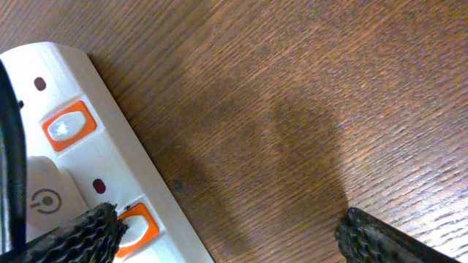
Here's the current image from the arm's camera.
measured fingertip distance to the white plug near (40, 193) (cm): 6.9
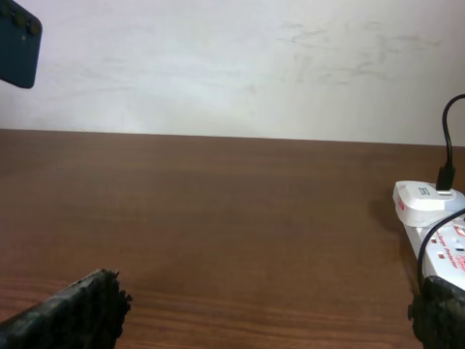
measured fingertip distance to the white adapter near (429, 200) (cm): 29.9
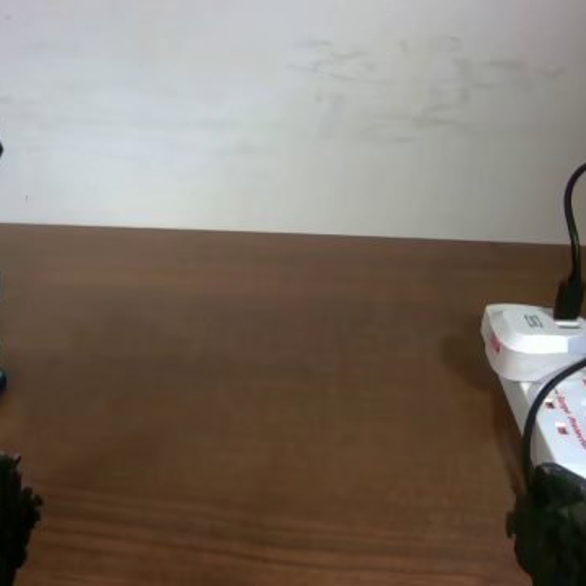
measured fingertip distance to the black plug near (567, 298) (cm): 31.6
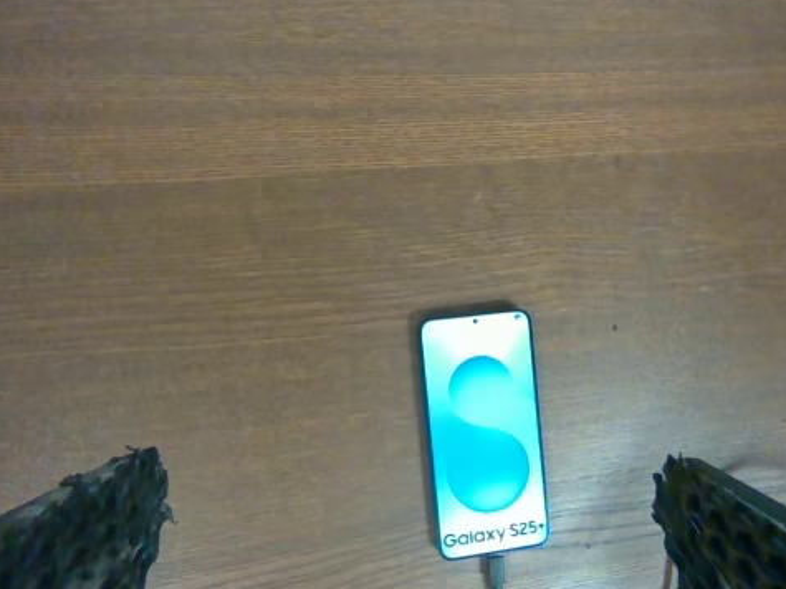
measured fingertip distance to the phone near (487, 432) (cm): 26.7
